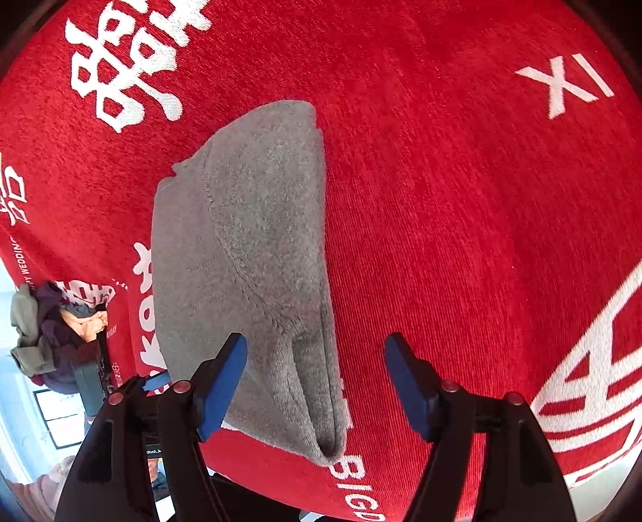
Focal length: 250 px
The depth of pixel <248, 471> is 221 mm.
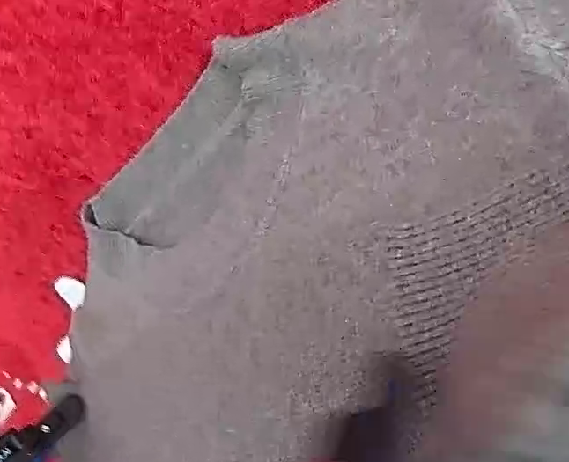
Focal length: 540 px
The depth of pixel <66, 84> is 221 mm.
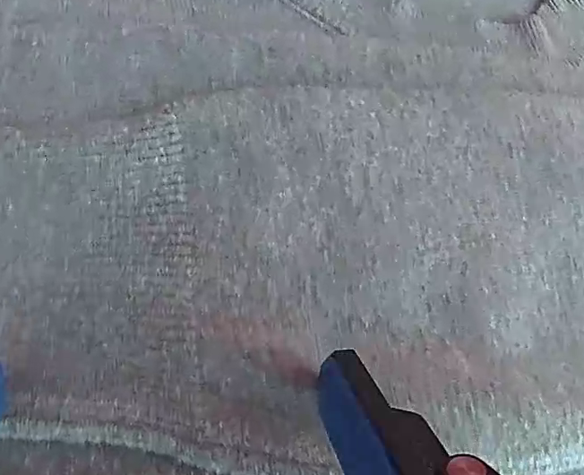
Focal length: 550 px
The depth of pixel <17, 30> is 147 mm.
